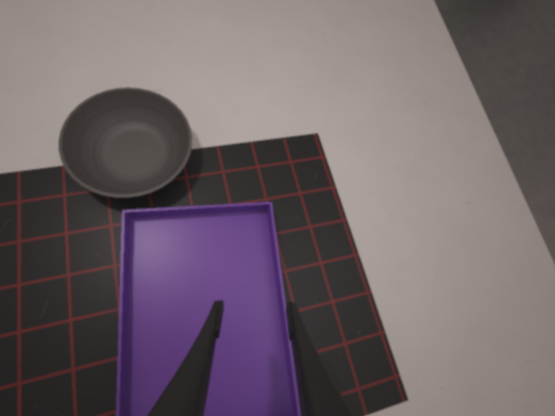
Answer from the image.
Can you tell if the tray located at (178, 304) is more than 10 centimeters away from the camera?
Yep
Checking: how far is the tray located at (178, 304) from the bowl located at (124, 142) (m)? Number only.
0.177
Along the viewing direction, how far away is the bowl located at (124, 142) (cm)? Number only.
28.0
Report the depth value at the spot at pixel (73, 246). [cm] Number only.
23.9
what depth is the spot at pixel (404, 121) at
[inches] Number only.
15.0
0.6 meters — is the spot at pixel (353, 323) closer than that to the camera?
Yep
